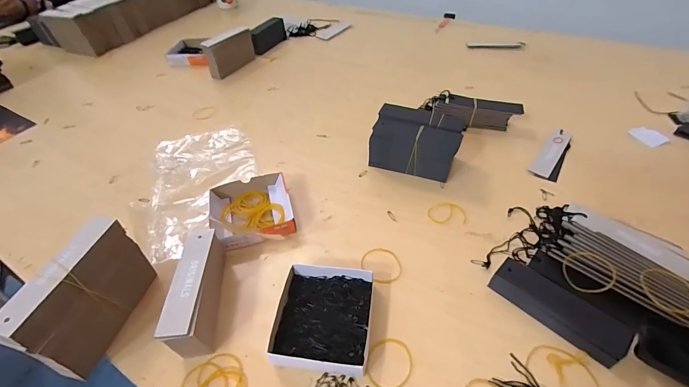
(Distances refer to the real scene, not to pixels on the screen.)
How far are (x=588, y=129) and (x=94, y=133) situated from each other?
35.68 inches

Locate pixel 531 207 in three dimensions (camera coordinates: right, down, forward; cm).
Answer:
(25.8, 1.9, 46.5)

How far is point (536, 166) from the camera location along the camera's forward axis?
0.518 m

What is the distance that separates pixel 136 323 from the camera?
38.2cm

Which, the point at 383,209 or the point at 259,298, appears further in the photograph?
the point at 383,209

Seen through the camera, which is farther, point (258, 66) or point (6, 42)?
point (6, 42)

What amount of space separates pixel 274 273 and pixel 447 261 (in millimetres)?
214

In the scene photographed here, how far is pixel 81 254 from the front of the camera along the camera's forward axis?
32.2 cm

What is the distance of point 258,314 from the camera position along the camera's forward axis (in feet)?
1.259

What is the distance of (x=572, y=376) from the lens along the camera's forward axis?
0.319 metres

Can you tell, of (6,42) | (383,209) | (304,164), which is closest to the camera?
(383,209)

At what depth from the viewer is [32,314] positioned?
0.285 metres

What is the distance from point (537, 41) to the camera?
0.807 meters

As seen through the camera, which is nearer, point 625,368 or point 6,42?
point 625,368

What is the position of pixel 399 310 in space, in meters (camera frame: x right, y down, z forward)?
(0.061, 0.129, 0.373)

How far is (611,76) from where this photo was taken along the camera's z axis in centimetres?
68.3

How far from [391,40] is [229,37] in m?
0.417

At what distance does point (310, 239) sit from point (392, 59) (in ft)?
1.929

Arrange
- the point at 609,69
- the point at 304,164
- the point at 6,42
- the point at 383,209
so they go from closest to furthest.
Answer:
1. the point at 383,209
2. the point at 304,164
3. the point at 609,69
4. the point at 6,42

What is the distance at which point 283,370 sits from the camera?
0.337m

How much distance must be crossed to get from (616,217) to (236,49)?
2.586 ft

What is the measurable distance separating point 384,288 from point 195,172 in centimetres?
35.4

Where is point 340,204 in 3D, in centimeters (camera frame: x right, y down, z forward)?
(-0.6, 1.6, 49.6)
